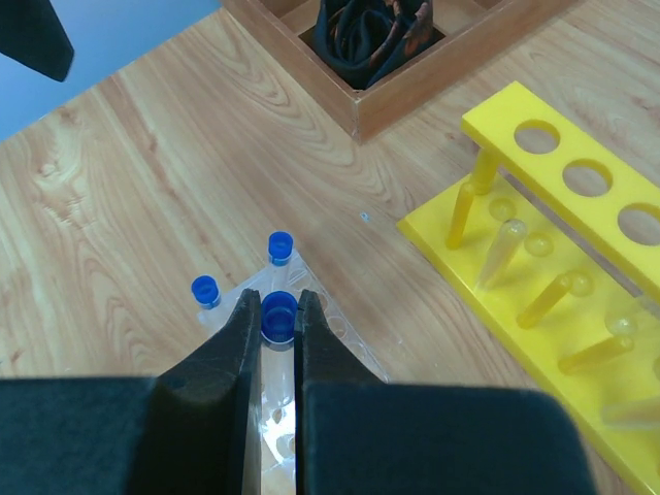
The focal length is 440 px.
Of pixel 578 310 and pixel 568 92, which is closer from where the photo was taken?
pixel 578 310

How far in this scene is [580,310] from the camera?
0.268 metres

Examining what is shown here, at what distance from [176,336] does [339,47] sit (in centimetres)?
24.0

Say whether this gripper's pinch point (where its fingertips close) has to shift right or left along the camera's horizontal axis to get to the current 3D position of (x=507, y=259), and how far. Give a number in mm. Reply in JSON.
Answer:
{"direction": "right", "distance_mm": 109}

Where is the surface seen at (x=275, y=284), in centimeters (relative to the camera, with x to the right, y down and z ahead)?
(-3.8, 2.5, 30.2)

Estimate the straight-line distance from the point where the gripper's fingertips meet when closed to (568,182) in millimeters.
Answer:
165

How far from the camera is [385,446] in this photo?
0.031 metres

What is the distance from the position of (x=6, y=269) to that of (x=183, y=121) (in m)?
0.191

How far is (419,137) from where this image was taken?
13.76 inches

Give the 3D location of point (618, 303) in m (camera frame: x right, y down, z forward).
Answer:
(0.167, 0.033, 0.267)

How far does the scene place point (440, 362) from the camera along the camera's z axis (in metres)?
0.278

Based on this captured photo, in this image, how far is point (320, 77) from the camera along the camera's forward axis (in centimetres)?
33.6

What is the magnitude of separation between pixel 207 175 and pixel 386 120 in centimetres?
15.0

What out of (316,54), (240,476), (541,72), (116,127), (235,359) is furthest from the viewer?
(116,127)

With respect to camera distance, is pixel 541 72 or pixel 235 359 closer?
pixel 235 359

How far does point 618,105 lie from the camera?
0.341 metres

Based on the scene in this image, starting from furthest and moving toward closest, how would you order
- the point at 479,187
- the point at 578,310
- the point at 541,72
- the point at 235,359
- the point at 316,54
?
the point at 541,72
the point at 316,54
the point at 479,187
the point at 578,310
the point at 235,359

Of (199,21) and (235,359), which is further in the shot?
(199,21)

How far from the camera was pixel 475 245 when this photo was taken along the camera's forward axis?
292 millimetres

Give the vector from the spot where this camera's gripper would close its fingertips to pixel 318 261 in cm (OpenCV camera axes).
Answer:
(0.6, -0.9, 16.7)

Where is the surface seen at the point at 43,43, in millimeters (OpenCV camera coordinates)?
(-106, -75, 156)

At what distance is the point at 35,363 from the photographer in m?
0.306

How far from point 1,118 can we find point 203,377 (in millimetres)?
479

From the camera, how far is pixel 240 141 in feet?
1.209

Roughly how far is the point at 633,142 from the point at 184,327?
0.344m

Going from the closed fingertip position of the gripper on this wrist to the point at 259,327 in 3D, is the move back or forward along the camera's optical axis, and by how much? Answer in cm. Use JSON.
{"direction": "back", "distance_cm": 3.6}
